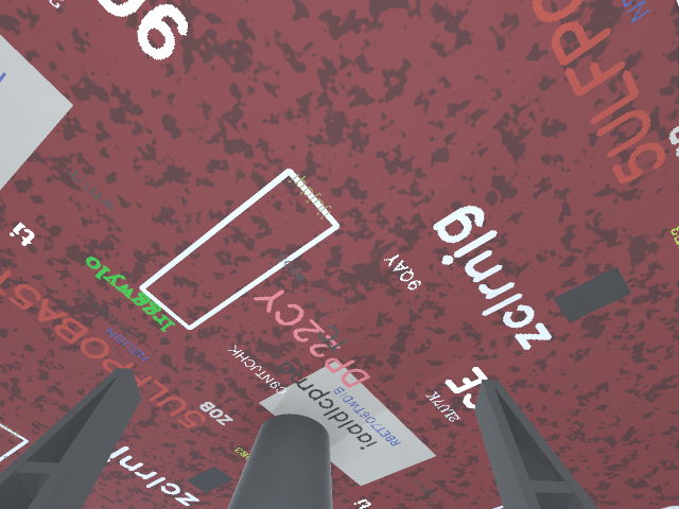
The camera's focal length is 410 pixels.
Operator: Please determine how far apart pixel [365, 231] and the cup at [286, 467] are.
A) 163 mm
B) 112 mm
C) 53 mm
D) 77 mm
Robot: A
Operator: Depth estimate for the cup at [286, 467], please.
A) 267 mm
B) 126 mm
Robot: A
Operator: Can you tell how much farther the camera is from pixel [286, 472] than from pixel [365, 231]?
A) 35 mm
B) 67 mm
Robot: A
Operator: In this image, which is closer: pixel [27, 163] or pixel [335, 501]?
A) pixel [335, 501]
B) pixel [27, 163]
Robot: B
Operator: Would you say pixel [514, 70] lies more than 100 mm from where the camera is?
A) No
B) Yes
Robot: B
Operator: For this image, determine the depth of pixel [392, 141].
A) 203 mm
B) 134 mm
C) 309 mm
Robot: A
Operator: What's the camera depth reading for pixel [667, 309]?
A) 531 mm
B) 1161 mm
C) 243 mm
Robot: C
